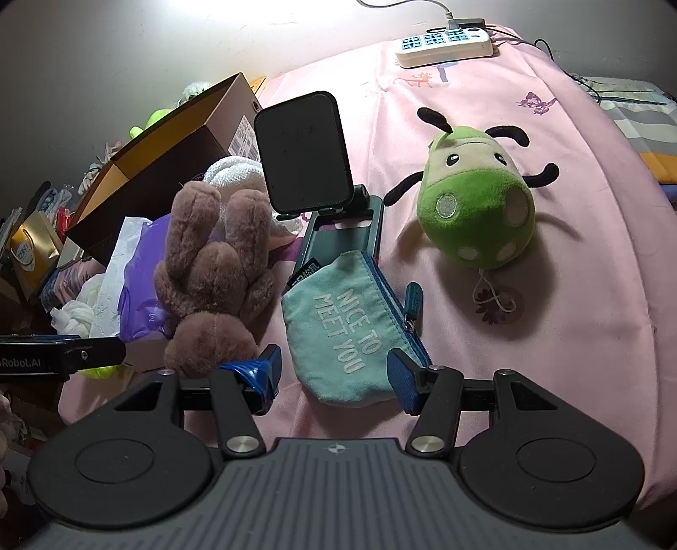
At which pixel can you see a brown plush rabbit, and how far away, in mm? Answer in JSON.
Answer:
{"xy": [216, 271], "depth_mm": 217}

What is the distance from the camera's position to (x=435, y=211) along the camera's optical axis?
0.184m

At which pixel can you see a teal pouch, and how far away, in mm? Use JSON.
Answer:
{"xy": [347, 330], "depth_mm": 206}

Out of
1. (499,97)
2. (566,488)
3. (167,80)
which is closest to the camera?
(566,488)

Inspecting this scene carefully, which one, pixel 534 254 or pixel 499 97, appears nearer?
pixel 534 254

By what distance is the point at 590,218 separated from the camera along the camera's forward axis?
7.52 inches

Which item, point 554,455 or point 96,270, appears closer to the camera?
point 554,455

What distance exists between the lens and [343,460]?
2.04 inches

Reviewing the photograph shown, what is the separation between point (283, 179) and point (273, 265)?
0.283 ft

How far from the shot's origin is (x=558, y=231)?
19.8 centimetres

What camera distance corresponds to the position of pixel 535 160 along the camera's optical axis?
244mm

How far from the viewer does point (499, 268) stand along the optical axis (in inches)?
8.04

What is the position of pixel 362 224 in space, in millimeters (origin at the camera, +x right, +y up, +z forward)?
(22, 44, 276)

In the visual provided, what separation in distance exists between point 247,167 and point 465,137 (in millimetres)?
187

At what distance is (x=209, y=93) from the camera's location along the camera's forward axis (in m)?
0.425

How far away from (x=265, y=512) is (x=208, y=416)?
214mm

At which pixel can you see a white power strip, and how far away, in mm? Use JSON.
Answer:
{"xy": [444, 45], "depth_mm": 394}

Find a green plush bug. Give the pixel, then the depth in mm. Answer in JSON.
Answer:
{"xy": [474, 203], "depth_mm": 164}

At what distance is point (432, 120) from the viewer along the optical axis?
0.662 ft

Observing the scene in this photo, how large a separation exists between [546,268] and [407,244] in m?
0.108

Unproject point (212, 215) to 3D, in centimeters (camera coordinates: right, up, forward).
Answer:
(-9.6, 4.5, 22.7)

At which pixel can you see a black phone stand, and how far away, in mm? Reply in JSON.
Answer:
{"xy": [305, 152], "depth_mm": 214}
